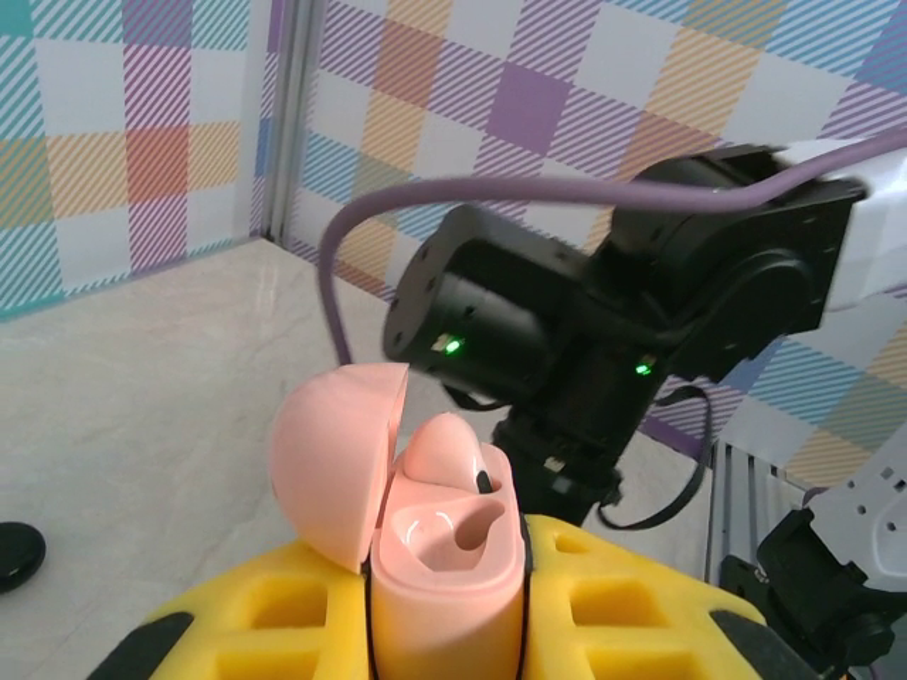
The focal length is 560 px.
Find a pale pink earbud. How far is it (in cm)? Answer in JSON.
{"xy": [442, 456], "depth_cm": 8.5}
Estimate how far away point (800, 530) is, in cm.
39.9
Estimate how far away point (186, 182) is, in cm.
72.2
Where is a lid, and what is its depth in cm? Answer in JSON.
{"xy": [337, 424], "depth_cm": 7.0}
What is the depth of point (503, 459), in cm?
9.5
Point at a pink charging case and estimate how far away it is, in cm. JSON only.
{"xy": [442, 548], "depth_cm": 7.6}
